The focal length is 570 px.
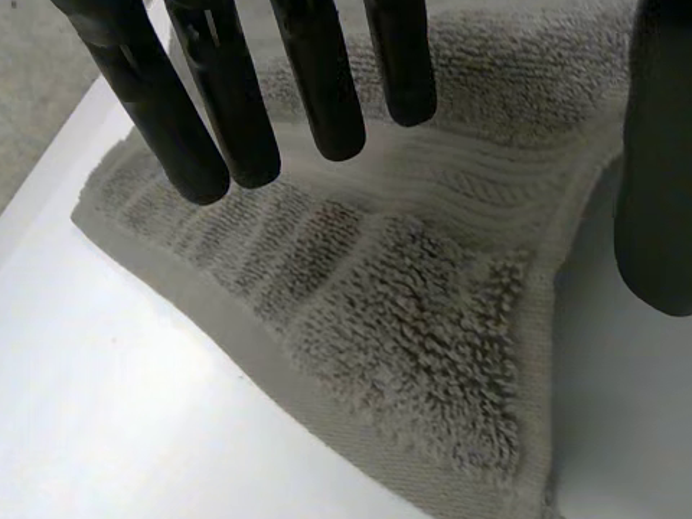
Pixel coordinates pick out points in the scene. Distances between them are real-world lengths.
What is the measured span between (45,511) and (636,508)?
0.897 feet

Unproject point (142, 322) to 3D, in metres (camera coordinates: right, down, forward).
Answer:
(-0.105, 0.032, 0.300)

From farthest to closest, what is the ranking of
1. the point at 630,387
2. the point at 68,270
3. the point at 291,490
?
the point at 68,270
the point at 291,490
the point at 630,387

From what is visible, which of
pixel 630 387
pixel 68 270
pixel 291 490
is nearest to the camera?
pixel 630 387

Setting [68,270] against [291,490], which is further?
[68,270]

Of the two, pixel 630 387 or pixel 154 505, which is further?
pixel 154 505

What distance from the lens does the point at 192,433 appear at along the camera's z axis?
23.5cm

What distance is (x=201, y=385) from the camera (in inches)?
9.65

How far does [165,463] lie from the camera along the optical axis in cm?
24.0

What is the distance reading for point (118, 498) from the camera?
0.250 metres

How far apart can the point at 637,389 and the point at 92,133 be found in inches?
20.71

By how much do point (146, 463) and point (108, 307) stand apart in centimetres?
11.7

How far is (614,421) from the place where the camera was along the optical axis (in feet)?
0.472

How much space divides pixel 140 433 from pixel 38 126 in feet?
1.657

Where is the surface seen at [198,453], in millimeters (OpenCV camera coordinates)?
(-58, 76, 228)

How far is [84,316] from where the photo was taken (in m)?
0.355

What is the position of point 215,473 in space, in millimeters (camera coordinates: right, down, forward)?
(-49, 80, 218)

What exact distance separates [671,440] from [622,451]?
1.2cm

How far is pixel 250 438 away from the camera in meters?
0.214

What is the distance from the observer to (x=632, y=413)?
0.467ft

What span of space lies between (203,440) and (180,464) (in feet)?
0.049

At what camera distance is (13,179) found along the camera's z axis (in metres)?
0.646

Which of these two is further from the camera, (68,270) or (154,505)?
(68,270)
